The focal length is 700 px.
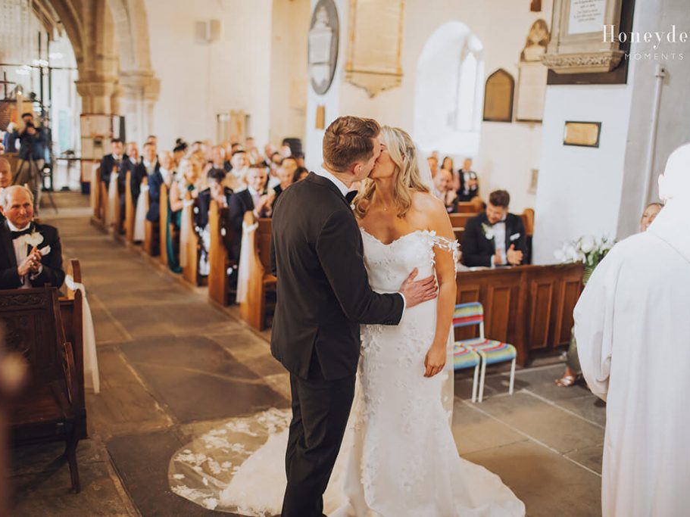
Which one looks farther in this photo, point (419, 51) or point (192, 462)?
point (419, 51)

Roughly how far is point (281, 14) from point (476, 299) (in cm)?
1440

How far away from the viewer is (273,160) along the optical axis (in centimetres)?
1252

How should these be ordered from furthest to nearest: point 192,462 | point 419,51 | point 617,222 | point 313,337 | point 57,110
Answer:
point 57,110 > point 419,51 > point 617,222 > point 192,462 > point 313,337

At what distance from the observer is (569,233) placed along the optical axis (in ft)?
22.0

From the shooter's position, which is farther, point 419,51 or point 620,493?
point 419,51

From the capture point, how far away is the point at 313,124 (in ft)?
34.7

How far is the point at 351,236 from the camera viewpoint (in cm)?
265

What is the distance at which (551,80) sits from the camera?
262 inches

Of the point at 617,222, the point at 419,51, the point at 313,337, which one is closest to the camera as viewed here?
the point at 313,337

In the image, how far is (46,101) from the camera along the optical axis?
30.4m

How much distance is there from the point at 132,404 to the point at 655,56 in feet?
16.6

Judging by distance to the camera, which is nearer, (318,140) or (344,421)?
(344,421)

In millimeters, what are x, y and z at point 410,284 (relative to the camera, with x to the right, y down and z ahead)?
(280, 114, 3017)

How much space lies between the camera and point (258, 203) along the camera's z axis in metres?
7.69

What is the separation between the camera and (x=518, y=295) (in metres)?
6.02

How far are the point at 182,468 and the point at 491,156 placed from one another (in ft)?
30.1

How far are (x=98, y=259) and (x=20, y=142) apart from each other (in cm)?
509

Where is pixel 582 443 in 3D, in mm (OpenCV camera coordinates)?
(1546, 1210, 4584)

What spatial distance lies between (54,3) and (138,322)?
1553cm

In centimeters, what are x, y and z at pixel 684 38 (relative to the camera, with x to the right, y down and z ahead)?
(292, -190, 606)

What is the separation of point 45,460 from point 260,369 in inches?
80.8

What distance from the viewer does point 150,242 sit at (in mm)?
10051
